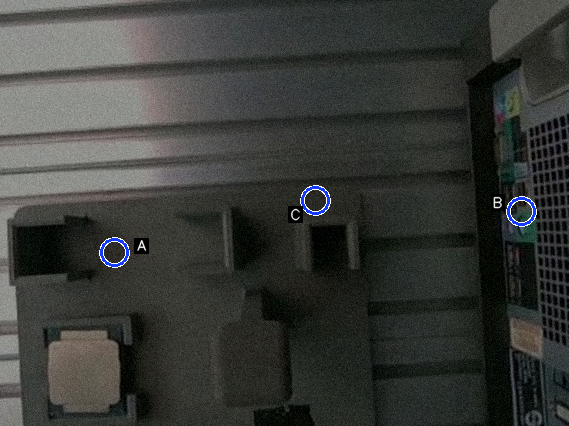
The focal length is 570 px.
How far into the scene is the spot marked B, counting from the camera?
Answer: 32.0 cm
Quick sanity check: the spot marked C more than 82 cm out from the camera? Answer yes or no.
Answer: No
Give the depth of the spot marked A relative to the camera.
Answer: 34.8 cm
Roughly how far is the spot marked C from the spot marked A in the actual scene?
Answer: 13.0 cm
